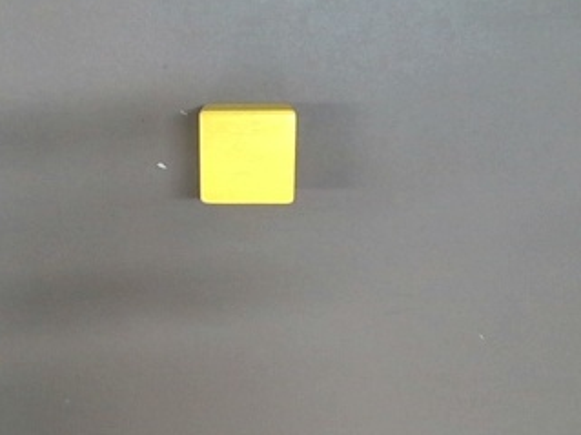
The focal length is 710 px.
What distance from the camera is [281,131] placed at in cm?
37.1

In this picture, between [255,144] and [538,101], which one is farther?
[538,101]

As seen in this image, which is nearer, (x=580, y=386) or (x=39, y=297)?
(x=39, y=297)

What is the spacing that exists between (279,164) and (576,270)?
0.651ft

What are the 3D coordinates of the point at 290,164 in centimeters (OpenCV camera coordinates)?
(-0.1, -2.8, 37.6)

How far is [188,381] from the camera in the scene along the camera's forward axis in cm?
44.4

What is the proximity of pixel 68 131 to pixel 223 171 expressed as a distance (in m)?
0.101

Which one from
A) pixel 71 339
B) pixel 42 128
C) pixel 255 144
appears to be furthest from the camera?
pixel 71 339

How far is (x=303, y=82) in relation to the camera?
0.405 meters

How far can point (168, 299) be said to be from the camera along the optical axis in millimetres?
430

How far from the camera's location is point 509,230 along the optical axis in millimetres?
432

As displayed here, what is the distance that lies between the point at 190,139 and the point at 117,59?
61mm

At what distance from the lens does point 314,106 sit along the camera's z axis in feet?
1.340

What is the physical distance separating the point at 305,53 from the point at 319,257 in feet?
0.393

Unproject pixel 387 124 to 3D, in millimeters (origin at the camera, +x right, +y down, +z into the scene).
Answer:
(54, -53, 413)

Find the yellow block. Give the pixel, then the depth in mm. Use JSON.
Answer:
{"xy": [248, 157], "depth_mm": 373}

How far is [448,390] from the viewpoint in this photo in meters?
0.455

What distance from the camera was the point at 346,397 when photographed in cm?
45.3
